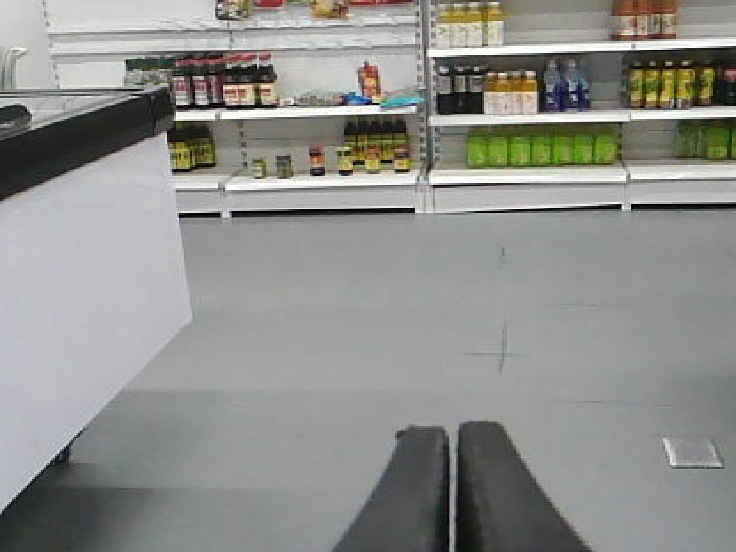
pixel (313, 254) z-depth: 3.5 metres
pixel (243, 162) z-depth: 4.5 metres
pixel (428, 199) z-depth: 4.0 metres
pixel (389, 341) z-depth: 2.7 metres
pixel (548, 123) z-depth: 4.0 metres
